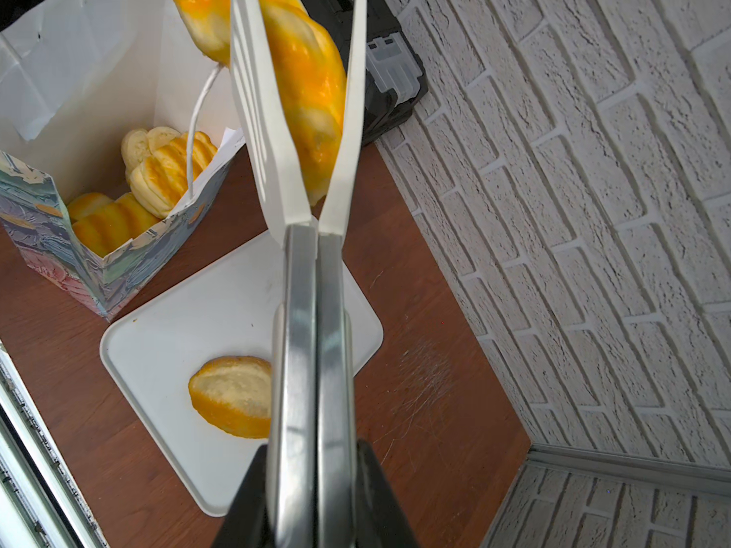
<question>The spot at pixel <451, 60> vs the spot at pixel <60, 355>: how much deeper into the scene is the first?</question>
<answer>256 millimeters</answer>
<question>The spot at pixel <699, 485> vs the spot at pixel <174, 507>: how much deeper into the scene is the first?</question>
<answer>259 millimeters</answer>
<question>The spot at pixel <643, 390> vs the spot at pixel <38, 226>: how much deeper into the scene is the first?</question>
<answer>434 millimeters</answer>
<question>How far from the spot at pixel <699, 485> is the spot at pixel <139, 339>?</question>
<answer>890 millimeters</answer>
<question>Estimate the distance between the camera and the spot at pixel <139, 339>.</question>
<answer>384 millimeters</answer>
<question>The spot at pixel <60, 355> is how far from the spot at pixel <643, 390>?</question>
<answer>874 millimeters</answer>
<question>Please give distance of the spot at pixel <38, 226> from the spot at pixel <174, 507>.</question>
<answer>338 millimeters</answer>
